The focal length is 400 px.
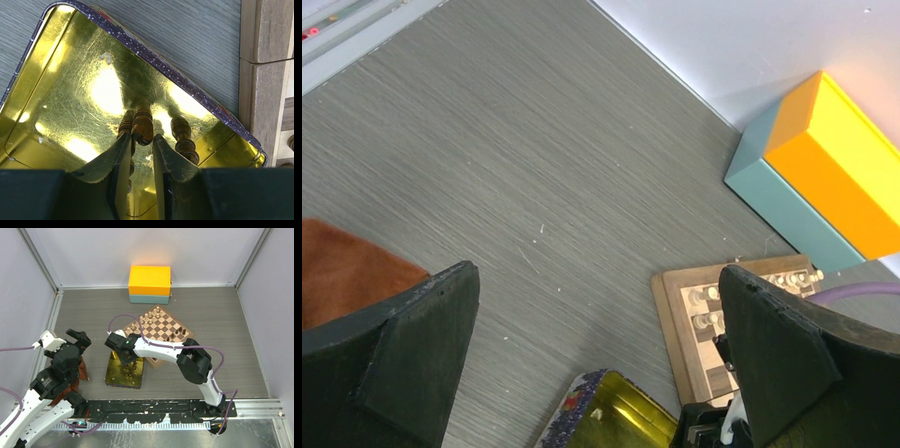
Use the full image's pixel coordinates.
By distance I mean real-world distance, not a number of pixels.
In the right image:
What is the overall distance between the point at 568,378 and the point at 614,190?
0.224 metres

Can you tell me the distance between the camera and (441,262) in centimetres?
36.3

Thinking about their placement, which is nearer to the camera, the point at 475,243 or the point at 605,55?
the point at 475,243

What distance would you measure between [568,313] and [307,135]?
11.17 inches

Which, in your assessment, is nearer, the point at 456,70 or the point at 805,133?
the point at 456,70

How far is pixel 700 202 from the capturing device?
0.564 metres

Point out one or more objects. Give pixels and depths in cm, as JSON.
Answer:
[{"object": "tray", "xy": [620, 415], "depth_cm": 35.2}]

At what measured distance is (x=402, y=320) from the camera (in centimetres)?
9.4

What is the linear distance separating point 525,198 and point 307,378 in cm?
37.0

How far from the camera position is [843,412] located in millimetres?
70

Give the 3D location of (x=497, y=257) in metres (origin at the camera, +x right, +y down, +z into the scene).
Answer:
(-0.100, 0.033, 0.391)

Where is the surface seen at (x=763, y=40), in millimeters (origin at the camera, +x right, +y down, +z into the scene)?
(237, -267, 583)

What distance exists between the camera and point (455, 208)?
388 millimetres

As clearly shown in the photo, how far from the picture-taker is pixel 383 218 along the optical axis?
0.353 m

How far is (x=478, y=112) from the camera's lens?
43.9 centimetres

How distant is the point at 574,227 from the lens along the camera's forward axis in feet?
1.465

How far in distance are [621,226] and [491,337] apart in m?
0.196

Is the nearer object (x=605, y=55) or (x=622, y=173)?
(x=622, y=173)
